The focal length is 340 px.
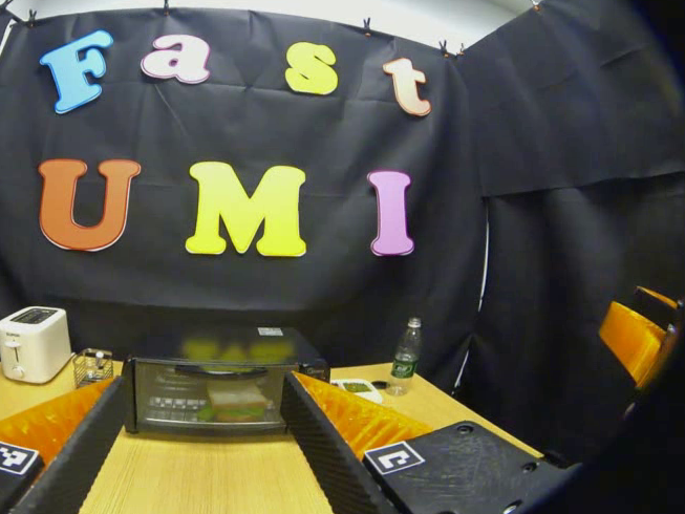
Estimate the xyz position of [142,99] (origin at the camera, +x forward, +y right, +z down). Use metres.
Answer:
(0.736, -0.538, -0.529)

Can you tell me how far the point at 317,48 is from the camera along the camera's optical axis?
97.9cm

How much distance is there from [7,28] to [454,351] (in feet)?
6.67

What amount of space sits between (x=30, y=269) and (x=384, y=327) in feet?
3.47

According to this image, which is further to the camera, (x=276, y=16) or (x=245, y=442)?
(x=276, y=16)

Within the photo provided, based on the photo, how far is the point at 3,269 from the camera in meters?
0.56

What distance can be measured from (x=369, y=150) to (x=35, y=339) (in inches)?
41.57

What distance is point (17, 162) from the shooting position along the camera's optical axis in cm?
55.0

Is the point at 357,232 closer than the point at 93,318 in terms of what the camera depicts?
No

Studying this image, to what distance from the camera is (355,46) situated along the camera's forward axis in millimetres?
1028

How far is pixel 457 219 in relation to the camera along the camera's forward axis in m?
1.08

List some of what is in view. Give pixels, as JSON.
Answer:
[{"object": "closed oven", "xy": [215, 379]}, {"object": "wooden table", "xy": [193, 511]}]

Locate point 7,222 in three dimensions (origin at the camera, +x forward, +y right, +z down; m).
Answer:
(0.546, -0.860, -0.092)

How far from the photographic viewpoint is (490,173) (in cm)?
106.2

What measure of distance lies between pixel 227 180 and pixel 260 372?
0.61 metres

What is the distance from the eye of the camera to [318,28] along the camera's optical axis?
980 mm

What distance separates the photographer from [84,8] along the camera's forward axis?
1.989 ft
